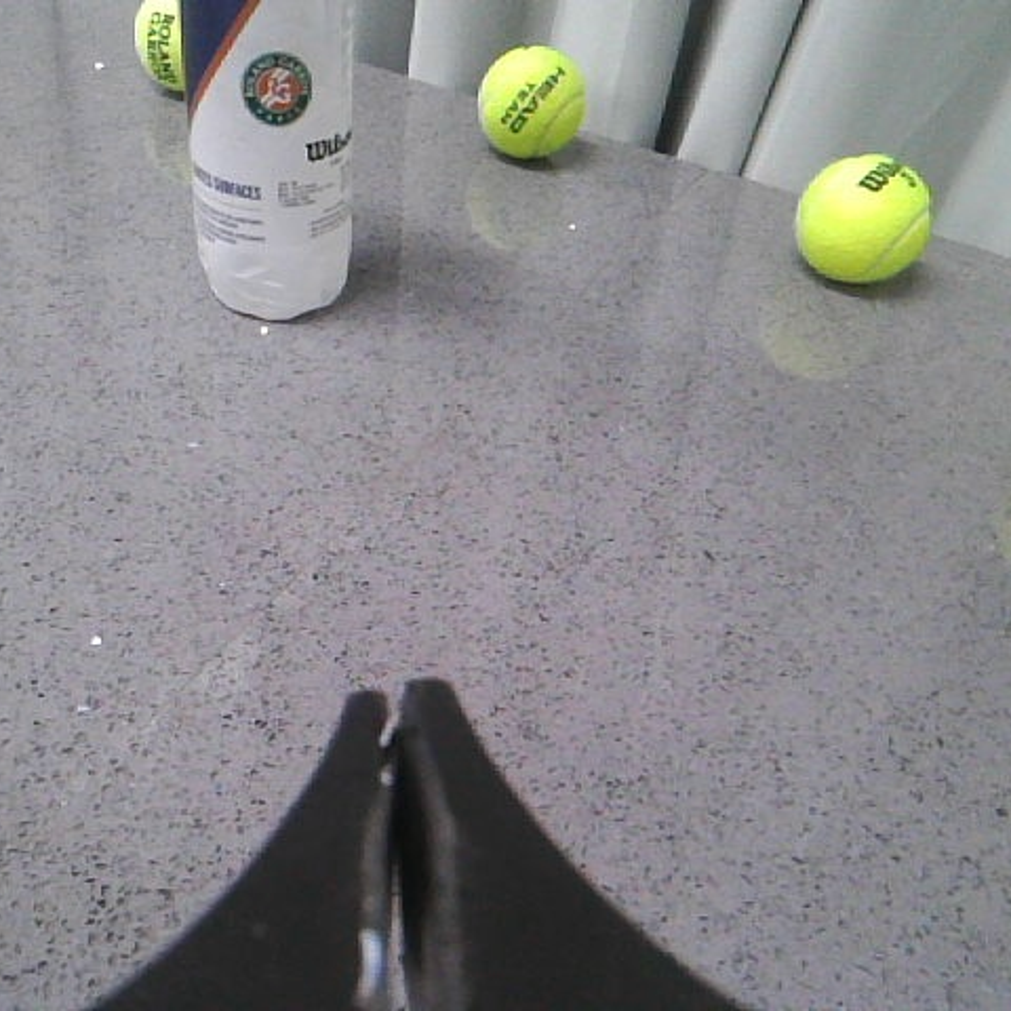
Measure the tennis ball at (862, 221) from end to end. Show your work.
Physical size ≈ 6.5 cm
Edges: (862, 156), (862, 283)
Size in pixels = 283 − 156 = 127 px
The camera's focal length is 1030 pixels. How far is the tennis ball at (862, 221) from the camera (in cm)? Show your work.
Depth = focal length × physical size ÷ size in pixels = 1030 × 6.5 ÷ 127 = 52.7 cm
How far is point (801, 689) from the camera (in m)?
0.355
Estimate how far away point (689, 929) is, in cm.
28.8
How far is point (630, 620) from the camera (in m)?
0.373
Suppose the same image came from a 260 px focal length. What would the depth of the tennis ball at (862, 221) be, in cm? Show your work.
Depth = focal length × physical size ÷ size in pixels = 260 × 6.5 ÷ 127 = 13.3 cm
